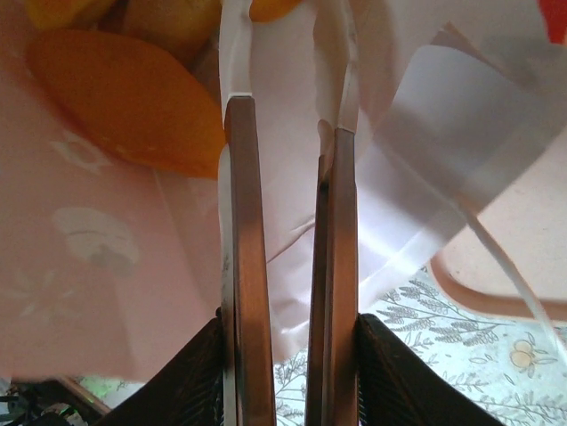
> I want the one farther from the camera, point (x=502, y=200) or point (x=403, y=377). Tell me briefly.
Looks like point (x=502, y=200).
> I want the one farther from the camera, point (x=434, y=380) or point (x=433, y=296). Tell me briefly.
Looks like point (x=433, y=296).
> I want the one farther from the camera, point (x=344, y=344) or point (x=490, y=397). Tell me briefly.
Looks like point (x=490, y=397).
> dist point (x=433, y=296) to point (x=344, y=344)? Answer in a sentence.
My estimate is 15.3 centimetres.
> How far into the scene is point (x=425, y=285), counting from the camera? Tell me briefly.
Roughly 21.3 centimetres from the viewpoint.
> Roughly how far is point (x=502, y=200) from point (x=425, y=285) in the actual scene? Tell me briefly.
Around 6.6 centimetres.
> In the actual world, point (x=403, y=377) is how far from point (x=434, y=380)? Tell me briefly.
About 0.5 centimetres.
